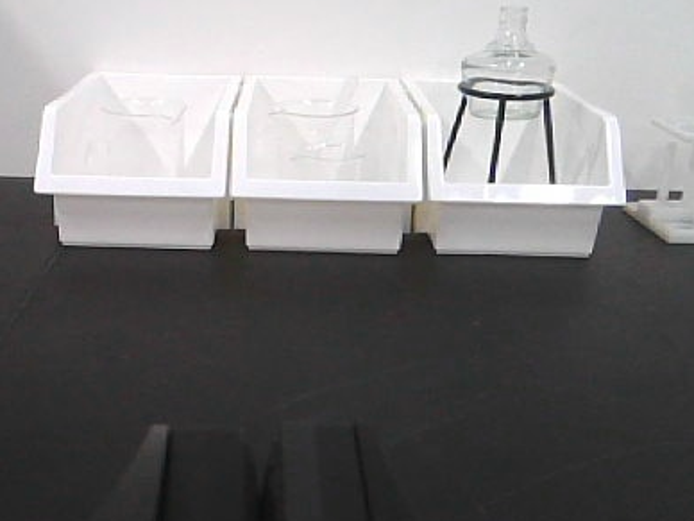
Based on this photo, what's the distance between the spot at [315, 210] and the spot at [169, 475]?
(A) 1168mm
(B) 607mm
(B)
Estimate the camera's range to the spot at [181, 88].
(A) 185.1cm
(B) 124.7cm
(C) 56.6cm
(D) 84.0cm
(D)
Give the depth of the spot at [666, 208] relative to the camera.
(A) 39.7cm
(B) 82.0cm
(B)
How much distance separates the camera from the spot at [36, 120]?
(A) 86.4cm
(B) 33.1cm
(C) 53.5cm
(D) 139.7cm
(A)
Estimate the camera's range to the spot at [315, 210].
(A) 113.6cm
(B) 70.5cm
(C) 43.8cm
(B)
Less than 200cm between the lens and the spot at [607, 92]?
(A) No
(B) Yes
(B)
